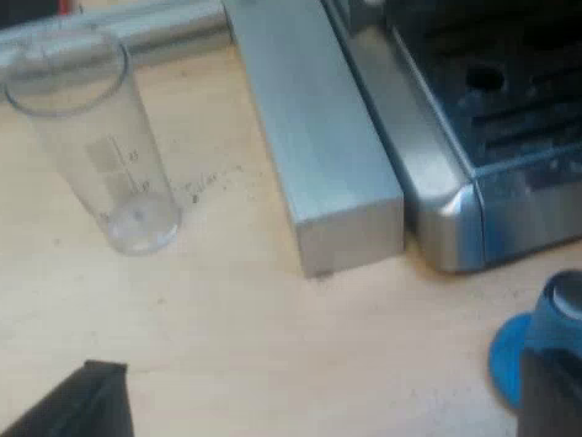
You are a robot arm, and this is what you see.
distance camera the pale wooden worktop at (239,320)
A rough figure will do. Reply in plain English.
=> It's roughly 0.37 m from the lens.
Which is at a greater distance from the camera, the point at (275,262) or the point at (453,228)? Reply in plain English.
=> The point at (275,262) is deeper.
How far away from the viewer does the point at (294,52) sit? A rough figure will do. Reply in plain English.
=> Roughly 0.40 m from the viewpoint.
Distance of the point at (10,347) from camera < 0.5 m?
=> yep
